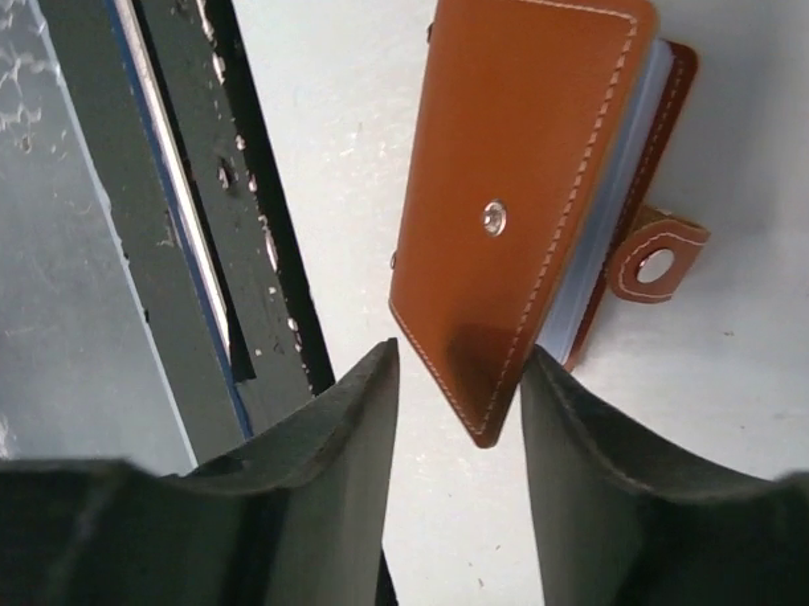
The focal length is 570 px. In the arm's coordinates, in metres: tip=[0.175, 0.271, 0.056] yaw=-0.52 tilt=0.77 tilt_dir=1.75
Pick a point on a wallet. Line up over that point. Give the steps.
Wallet: pixel (555, 90)
Spot straight below the gripper: (462, 350)
Error right in the picture ≈ 0.022 m
Error up in the picture ≈ 0.064 m
Picture right, in the arm's axes = (cos(yaw), sin(yaw)) = (cos(-0.52), sin(-0.52)) = (0.868, -0.497)
Picture up, in the arm's axes = (-sin(yaw), cos(yaw)) = (0.497, 0.868)
Move = error right × picture right + error up × picture up = 0.022 × (0.868, -0.497) + 0.064 × (0.497, 0.868) = (0.051, 0.045) m
Goal = tip + move = (0.175, 0.271) + (0.051, 0.045) = (0.226, 0.316) m
Distance to move = √(0.051² + 0.045²) = 0.068 m
Lined up before moving (within 0.02 m)? 0.068 ≥ 0.02, so no
